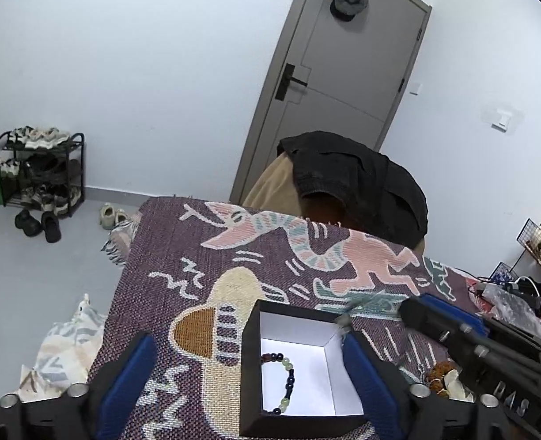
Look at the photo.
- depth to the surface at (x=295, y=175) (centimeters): 64.6
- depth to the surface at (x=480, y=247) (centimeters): 92.3
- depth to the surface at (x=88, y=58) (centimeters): 112.3
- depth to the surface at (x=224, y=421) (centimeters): 18.1
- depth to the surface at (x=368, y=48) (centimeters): 139.3
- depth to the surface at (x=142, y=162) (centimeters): 155.4
